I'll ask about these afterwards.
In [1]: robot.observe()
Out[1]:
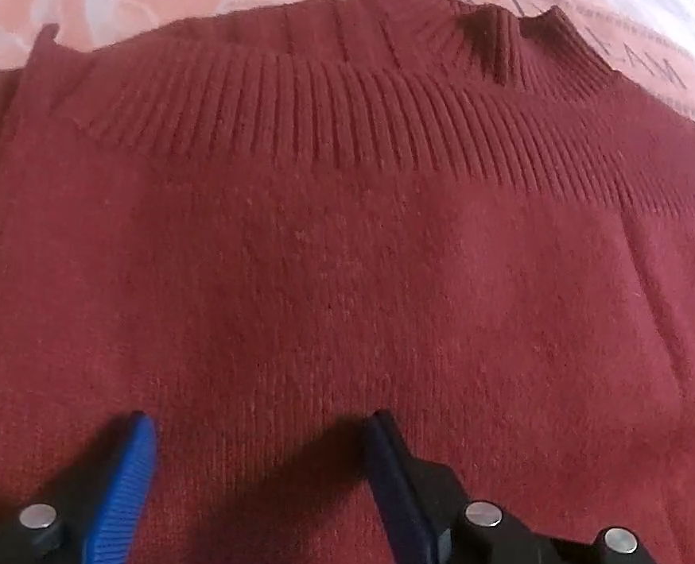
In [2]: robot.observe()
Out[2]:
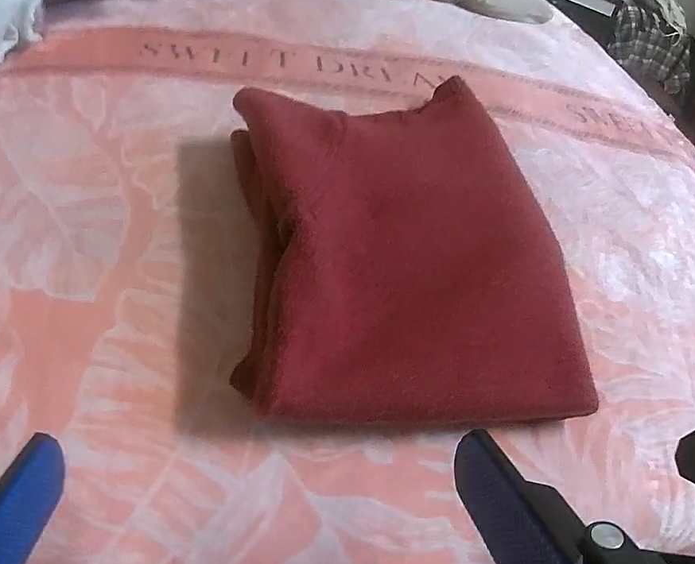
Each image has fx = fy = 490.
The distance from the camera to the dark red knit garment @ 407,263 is 11.9 in.
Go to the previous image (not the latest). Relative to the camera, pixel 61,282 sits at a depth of 4.6 in.
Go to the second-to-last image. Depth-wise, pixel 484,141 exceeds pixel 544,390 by 1.6 in.
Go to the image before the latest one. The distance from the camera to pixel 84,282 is 4.7 in.
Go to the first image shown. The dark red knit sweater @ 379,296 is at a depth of 5.4 in.
